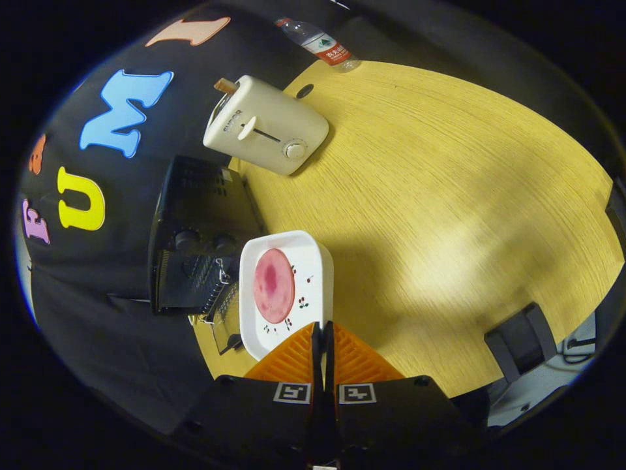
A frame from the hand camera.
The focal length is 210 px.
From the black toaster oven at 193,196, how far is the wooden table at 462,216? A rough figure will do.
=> Roughly 35 cm in a straight line.
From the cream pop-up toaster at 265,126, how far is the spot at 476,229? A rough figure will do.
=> Roughly 27 cm in a straight line.
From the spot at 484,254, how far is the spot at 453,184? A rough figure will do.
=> Roughly 8 cm in a straight line.
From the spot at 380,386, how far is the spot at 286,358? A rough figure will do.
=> Roughly 6 cm in a straight line.
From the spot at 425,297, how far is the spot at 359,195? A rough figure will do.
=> Roughly 15 cm in a straight line.
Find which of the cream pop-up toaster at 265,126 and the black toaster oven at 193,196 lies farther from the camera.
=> The black toaster oven, I'd say.
